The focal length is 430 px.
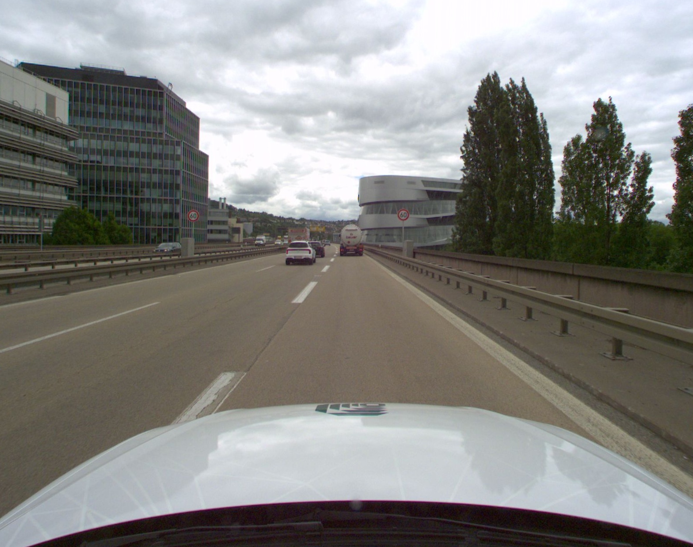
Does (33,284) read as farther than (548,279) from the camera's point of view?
Yes

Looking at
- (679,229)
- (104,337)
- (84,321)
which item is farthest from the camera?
(679,229)

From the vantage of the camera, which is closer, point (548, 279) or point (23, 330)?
point (23, 330)

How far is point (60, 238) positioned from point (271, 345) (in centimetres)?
5491

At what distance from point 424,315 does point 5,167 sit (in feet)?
243

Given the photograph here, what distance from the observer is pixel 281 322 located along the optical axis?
8391 mm

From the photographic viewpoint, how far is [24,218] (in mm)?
65850

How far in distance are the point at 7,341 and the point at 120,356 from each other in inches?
100.0

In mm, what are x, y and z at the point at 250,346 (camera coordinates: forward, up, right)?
(6488, -1058, -1436)

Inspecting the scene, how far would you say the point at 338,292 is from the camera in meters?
13.6

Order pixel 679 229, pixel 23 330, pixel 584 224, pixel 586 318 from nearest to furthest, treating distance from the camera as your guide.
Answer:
pixel 586 318 < pixel 23 330 < pixel 679 229 < pixel 584 224

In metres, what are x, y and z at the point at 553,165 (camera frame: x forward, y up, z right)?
(35.09, 8.92, 17.12)

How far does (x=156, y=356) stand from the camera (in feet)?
19.7

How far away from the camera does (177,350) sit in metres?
6.27

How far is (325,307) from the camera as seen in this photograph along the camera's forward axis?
1036 centimetres

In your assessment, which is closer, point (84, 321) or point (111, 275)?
point (84, 321)

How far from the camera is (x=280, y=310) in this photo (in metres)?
9.96

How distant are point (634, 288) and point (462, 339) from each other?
269 centimetres

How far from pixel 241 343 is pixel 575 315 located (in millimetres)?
4748

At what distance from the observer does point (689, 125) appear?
1774 cm

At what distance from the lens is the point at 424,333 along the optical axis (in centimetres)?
735

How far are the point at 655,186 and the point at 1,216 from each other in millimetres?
77879

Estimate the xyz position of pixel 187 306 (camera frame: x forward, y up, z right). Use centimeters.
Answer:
(1059, -78, -391)
